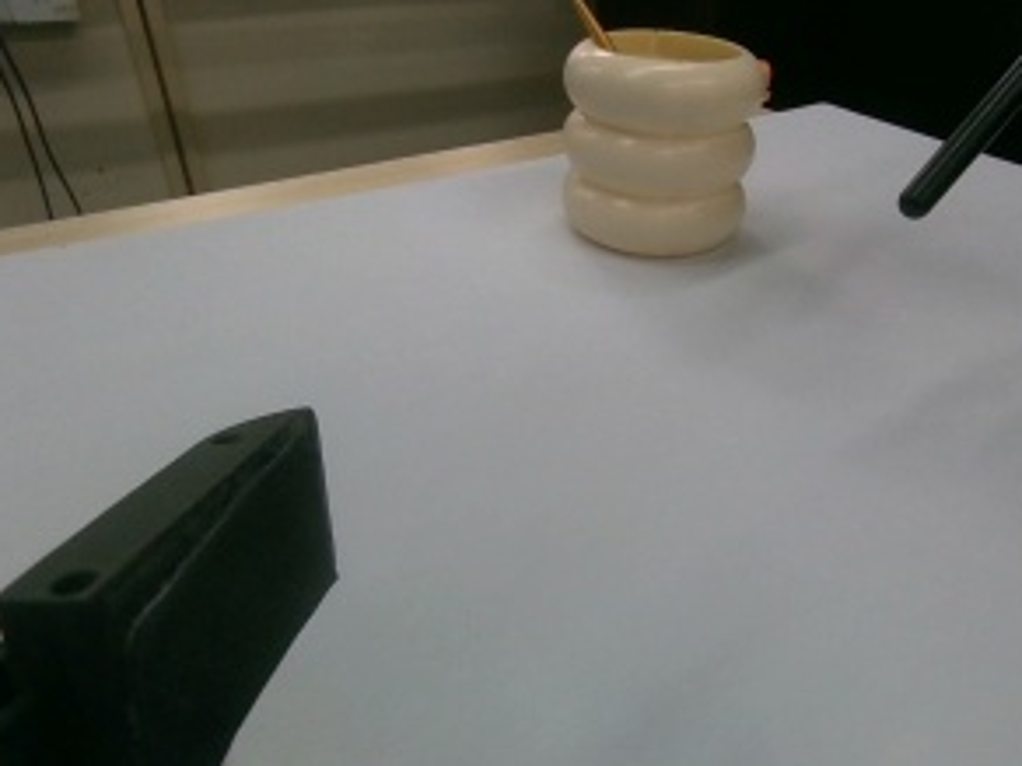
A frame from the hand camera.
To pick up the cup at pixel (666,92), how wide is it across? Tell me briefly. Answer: Close to 96 mm.
